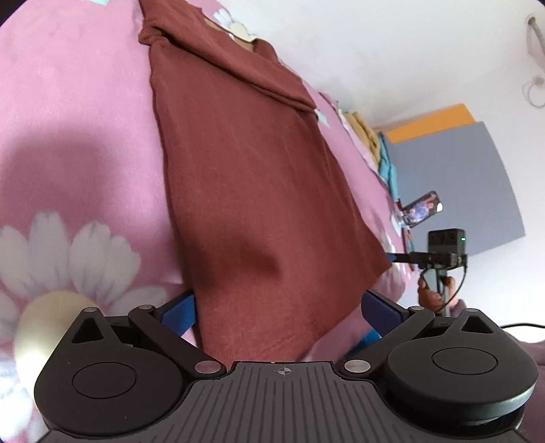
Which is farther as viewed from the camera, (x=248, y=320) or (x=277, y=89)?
(x=277, y=89)

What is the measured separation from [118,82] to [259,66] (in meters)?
0.298

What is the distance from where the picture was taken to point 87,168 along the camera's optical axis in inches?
4.71

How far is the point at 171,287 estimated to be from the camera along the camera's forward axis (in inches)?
5.60

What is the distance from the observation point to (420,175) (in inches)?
39.56

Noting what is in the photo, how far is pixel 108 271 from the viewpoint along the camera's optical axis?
0.112 m

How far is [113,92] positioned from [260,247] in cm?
18.9

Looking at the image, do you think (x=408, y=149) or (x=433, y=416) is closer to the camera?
(x=433, y=416)

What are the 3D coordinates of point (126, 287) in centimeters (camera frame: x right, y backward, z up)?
(-8.6, -11.7, -3.0)

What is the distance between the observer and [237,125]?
27.1 centimetres

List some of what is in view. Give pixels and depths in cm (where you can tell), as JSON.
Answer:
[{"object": "pink floral bedsheet", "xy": [75, 102]}, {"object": "maroon shirt", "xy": [252, 191], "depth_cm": 24.1}]

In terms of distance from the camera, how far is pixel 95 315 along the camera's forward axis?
7.8cm

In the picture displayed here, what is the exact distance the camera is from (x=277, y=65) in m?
0.454

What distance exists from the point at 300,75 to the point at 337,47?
0.519ft

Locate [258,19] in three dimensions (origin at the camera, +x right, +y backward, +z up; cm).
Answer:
(-6.3, -47.7, 54.2)

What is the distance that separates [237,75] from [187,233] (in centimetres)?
28.7

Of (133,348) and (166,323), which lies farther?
(166,323)

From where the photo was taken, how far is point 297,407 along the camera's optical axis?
4.7 centimetres
